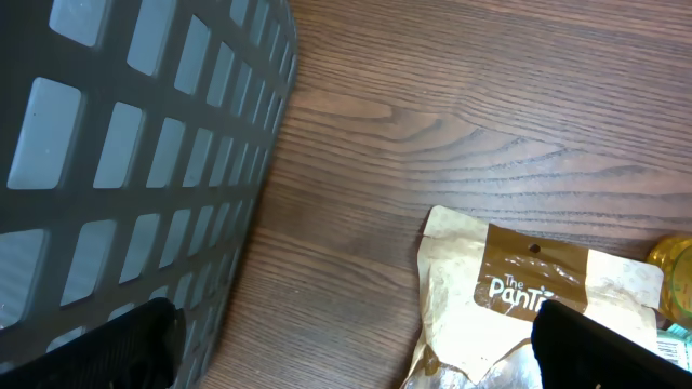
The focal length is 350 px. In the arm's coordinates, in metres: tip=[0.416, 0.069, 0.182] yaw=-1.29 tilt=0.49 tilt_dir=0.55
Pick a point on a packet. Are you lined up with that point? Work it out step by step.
Packet: pixel (493, 270)
Going straight down, the gripper lands at: (379, 242)
Error right in the picture ≈ 0.080 m
Error up in the picture ≈ -0.015 m
Picture right, in the arm's axes = (cos(yaw), sin(yaw)) = (cos(-1.29), sin(-1.29)) = (0.277, -0.961)
Picture up, in the arm's axes = (-sin(yaw), cos(yaw)) = (0.961, 0.277)
Move = error right * picture right + error up * picture up = 0.080 * (0.277, -0.961) + (-0.015) * (0.961, 0.277) = (0.008, -0.081) m
Goal = tip + move = (0.416, 0.069) + (0.008, -0.081) = (0.424, -0.012) m
Length of the move = sqrt(0.008^2 + (-0.081)^2) = 0.081 m
Lined up (within 0.02 m)? 0.081 >= 0.02, so no
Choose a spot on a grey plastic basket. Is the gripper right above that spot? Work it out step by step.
Grey plastic basket: pixel (147, 84)
Going straight down, the gripper lands at: (379, 242)
Error right in the picture ≈ -0.068 m
Error up in the picture ≈ 0.071 m
Picture right, in the arm's axes = (cos(yaw), sin(yaw)) = (cos(-1.29), sin(-1.29)) = (0.277, -0.961)
Picture up, in the arm's axes = (-sin(yaw), cos(yaw)) = (0.961, 0.277)
Move = error right * picture right + error up * picture up = -0.068 * (0.277, -0.961) + 0.071 * (0.961, 0.277) = (0.049, 0.085) m
Goal = tip + move = (0.416, 0.069) + (0.049, 0.085) = (0.465, 0.154) m
Length of the move = sqrt(0.049^2 + 0.085^2) = 0.098 m
Lined up (within 0.02 m)? 0.098 >= 0.02, so no
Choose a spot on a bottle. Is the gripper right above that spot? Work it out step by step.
Bottle: pixel (671, 253)
Going straight down, the gripper lands at: (379, 242)
Error right in the picture ≈ 0.196 m
Error up in the picture ≈ 0.000 m
Picture right, in the arm's axes = (cos(yaw), sin(yaw)) = (cos(-1.29), sin(-1.29)) = (0.277, -0.961)
Picture up, in the arm's axes = (-sin(yaw), cos(yaw)) = (0.961, 0.277)
Move = error right * picture right + error up * picture up = 0.196 * (0.277, -0.961) + 0.000 * (0.961, 0.277) = (0.054, -0.188) m
Goal = tip + move = (0.416, 0.069) + (0.054, -0.188) = (0.470, -0.119) m
Length of the move = sqrt(0.054^2 + (-0.188)^2) = 0.196 m
Lined up (within 0.02 m)? 0.196 >= 0.02, so no
